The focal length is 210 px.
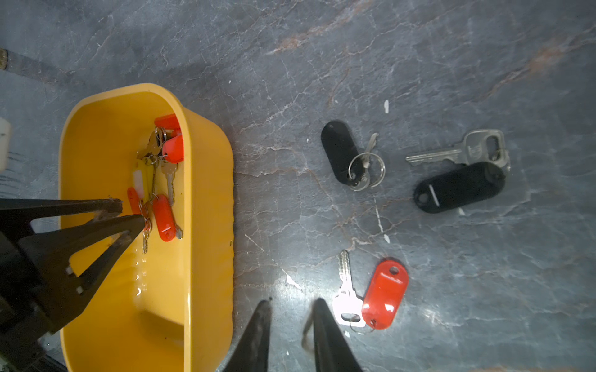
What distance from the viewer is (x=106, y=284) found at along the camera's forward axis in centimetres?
22.1

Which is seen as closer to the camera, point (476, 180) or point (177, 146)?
point (476, 180)

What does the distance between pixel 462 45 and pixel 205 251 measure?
21.8 centimetres

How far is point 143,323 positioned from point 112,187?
0.150 metres

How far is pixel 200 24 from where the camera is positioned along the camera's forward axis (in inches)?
8.50

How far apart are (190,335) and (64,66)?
1.372 feet

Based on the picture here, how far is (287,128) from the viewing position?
0.182 meters

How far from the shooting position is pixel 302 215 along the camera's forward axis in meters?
0.177

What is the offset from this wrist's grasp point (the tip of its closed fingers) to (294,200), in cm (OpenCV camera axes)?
(0.2, -3.8, 8.4)

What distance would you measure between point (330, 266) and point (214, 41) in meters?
0.228

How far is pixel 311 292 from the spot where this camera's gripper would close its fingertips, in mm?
88

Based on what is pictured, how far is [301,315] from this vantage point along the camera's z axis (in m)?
0.178

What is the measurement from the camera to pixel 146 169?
0.236 m

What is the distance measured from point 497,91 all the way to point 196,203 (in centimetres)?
20.3

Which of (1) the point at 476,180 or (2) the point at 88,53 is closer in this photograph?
(1) the point at 476,180

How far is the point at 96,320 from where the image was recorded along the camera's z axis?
0.212 m

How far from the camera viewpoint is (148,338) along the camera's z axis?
0.233 metres

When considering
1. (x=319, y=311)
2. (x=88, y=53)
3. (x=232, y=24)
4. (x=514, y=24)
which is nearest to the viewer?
(x=319, y=311)

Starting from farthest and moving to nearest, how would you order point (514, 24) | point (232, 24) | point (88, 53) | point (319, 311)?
point (88, 53), point (232, 24), point (514, 24), point (319, 311)

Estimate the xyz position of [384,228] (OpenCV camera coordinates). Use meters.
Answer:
(0.068, 0.030, 0.154)

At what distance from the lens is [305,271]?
0.177 meters

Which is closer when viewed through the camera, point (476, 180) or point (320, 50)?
point (476, 180)

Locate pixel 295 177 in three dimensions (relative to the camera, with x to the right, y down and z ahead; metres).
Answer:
(0.003, -0.006, 0.179)

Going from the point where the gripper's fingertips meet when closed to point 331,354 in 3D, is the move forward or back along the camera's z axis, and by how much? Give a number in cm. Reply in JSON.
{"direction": "back", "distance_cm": 3.2}

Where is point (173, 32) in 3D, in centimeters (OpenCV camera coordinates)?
(-13.1, -15.7, 23.0)

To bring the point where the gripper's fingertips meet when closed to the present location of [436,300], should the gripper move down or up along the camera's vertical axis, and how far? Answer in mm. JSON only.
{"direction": "down", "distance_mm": 23}

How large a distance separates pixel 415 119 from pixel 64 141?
299 millimetres
